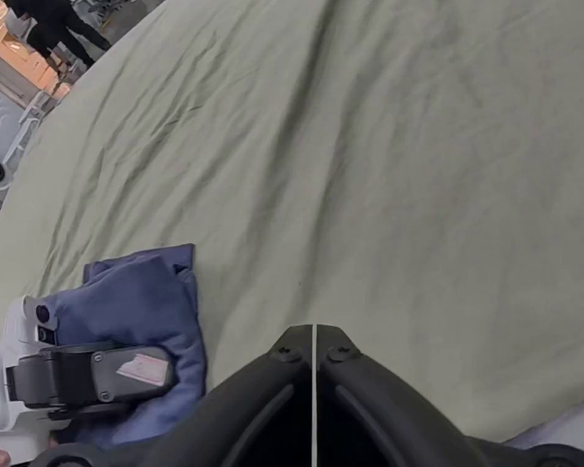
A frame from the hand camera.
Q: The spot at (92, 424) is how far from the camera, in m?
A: 0.23
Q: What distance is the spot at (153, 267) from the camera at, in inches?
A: 10
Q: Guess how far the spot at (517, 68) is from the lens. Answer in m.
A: 0.19
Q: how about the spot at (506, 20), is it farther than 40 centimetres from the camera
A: no
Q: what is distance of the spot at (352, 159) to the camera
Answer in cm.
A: 24
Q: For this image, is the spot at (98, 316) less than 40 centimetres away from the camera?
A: yes
